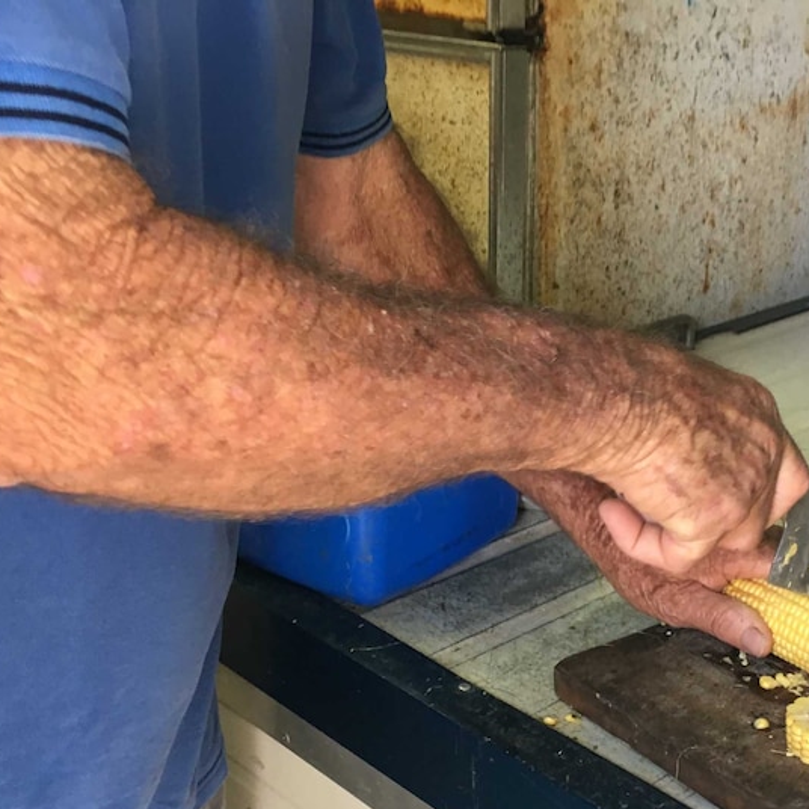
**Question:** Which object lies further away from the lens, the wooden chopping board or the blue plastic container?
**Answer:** the blue plastic container

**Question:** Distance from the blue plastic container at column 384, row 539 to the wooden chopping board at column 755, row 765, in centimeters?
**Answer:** 30.8 centimetres

